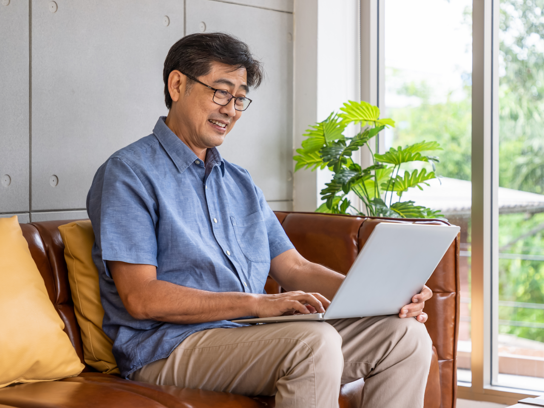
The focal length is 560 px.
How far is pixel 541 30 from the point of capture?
8.73 feet

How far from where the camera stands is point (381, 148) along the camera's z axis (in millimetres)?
3271

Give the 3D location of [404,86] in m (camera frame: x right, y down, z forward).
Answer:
(0.75, -0.67, 3.17)

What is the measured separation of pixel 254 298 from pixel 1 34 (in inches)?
57.4

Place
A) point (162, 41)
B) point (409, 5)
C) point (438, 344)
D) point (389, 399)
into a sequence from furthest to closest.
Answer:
point (409, 5), point (162, 41), point (438, 344), point (389, 399)

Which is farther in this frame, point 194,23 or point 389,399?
point 194,23

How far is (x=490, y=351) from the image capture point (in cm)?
280

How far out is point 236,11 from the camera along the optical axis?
292 cm

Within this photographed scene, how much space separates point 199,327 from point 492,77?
2052 mm

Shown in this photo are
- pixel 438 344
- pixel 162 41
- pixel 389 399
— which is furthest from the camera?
pixel 162 41

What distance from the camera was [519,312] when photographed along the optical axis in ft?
9.07

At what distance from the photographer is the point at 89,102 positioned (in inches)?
93.3

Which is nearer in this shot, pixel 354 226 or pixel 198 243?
pixel 198 243

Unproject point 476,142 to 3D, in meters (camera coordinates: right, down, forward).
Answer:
(1.02, -0.31, 2.80)

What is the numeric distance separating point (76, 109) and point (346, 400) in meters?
1.59

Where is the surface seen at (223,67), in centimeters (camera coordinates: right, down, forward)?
(-16, -44, 181)

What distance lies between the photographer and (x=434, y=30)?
305 cm

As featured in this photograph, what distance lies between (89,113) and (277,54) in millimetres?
1188

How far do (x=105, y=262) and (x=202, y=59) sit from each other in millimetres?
712

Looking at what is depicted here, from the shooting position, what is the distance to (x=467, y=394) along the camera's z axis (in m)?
2.82

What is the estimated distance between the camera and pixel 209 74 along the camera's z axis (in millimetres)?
1800

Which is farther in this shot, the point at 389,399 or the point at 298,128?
the point at 298,128

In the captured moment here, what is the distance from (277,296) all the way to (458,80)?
194 centimetres
